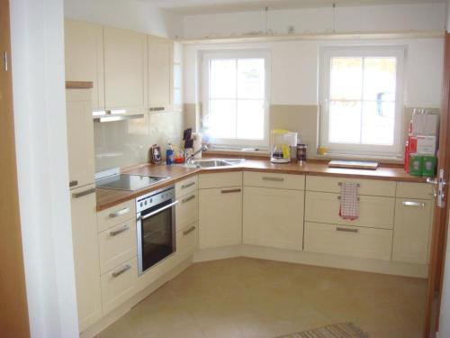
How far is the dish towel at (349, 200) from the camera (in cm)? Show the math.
Edge pixels: (349, 181), (348, 220)
True size ≈ 31.7 cm
Apparent size = sqrt((349 - 348)^2 + (220 - 181)^2) = 39 px
Focal length ≈ 490 px
Depth = focal length * true size / apparent size = 490 * 31.7 / 39 = 398.3 cm
